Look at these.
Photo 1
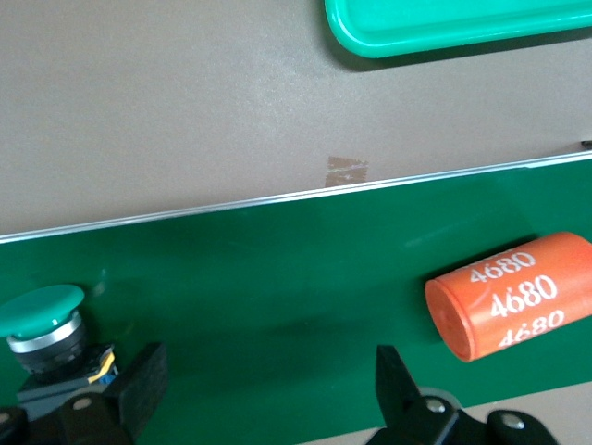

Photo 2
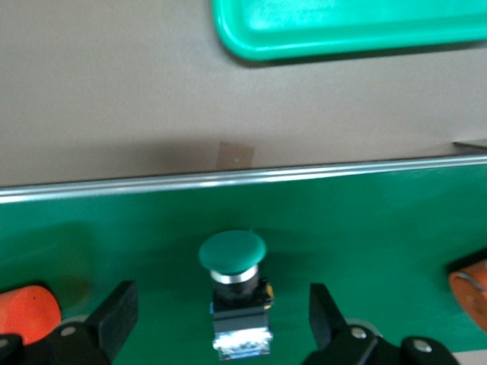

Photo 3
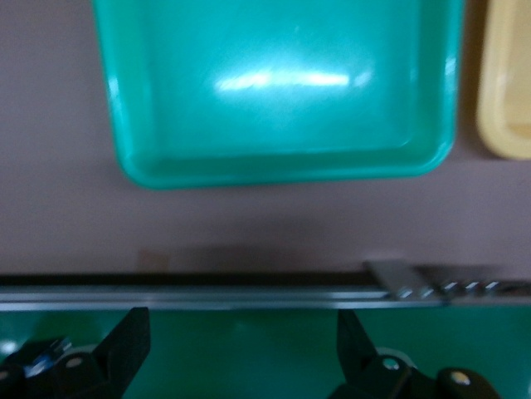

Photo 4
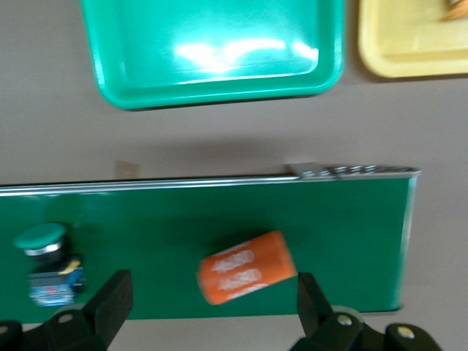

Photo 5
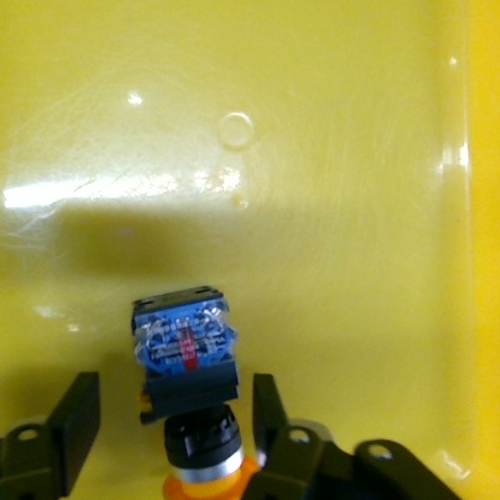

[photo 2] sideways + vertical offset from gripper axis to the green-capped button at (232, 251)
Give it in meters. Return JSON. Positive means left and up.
{"left_m": -0.003, "up_m": 0.018}

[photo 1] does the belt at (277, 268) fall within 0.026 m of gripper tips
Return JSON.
{"estimate": false}

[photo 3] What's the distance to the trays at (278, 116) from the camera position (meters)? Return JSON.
{"estimate_m": 0.258}

